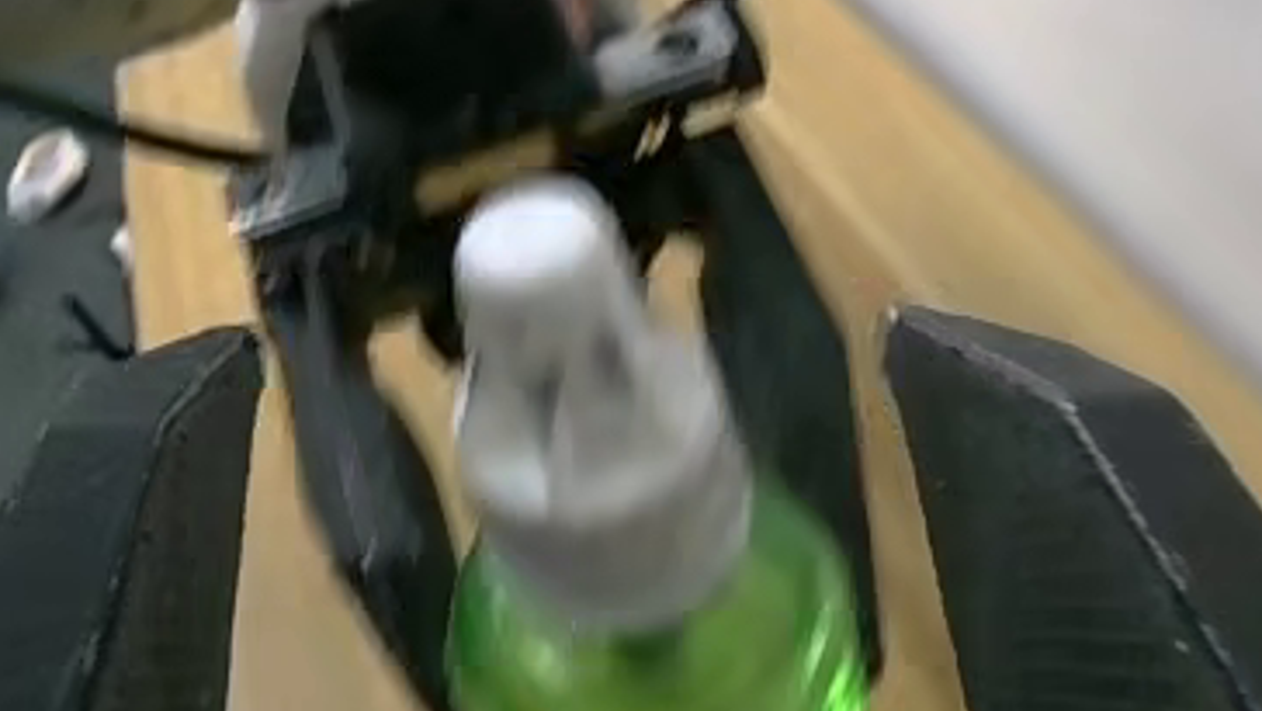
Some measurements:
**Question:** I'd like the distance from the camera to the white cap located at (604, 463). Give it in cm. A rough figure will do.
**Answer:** That's 12 cm.

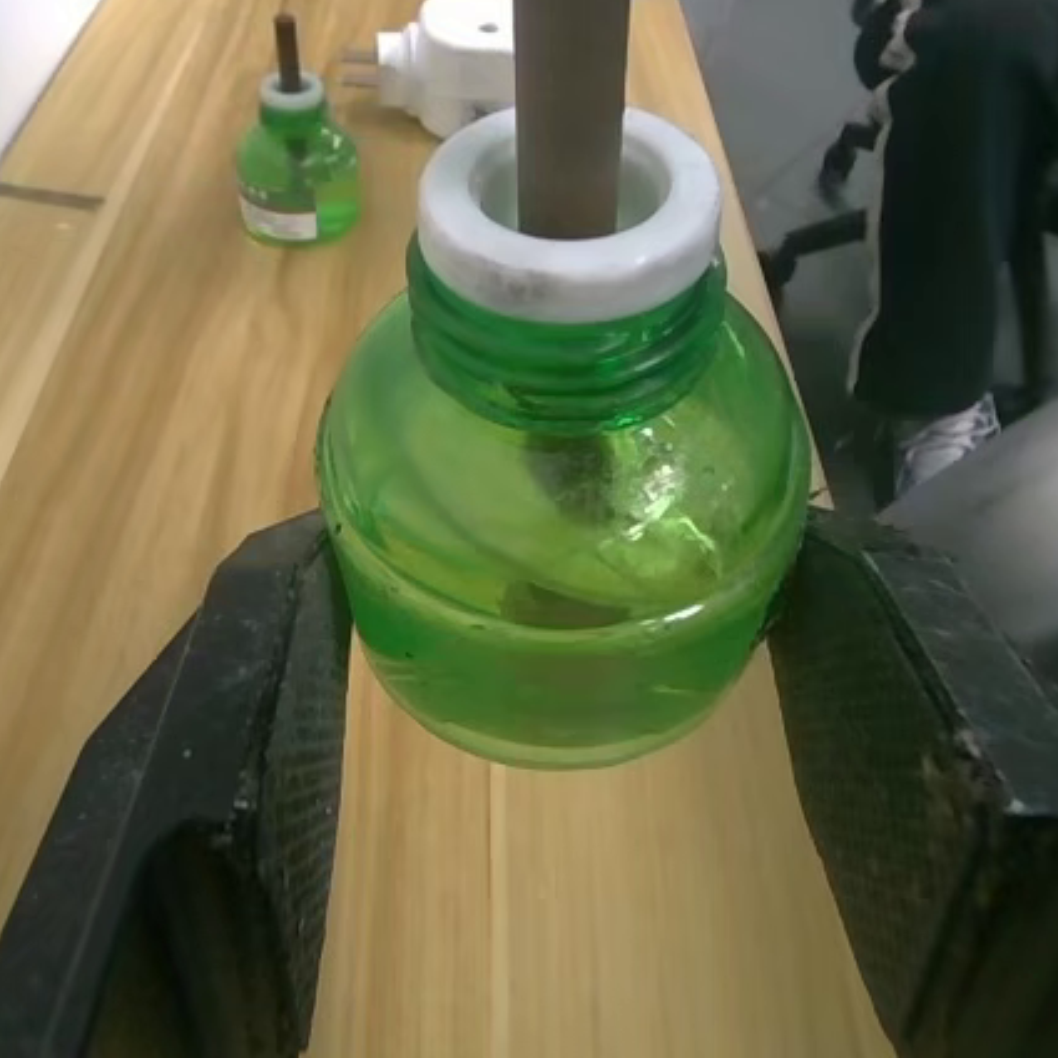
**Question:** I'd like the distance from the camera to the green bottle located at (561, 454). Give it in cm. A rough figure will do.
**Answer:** That's 8 cm.

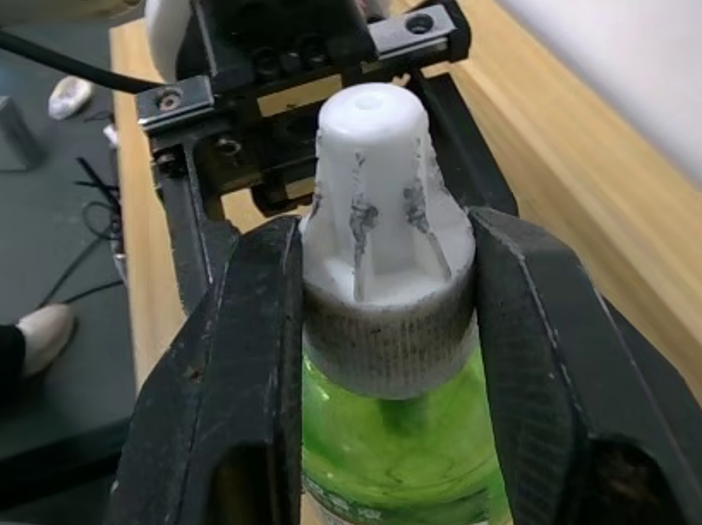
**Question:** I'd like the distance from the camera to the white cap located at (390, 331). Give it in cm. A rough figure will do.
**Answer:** That's 9 cm.

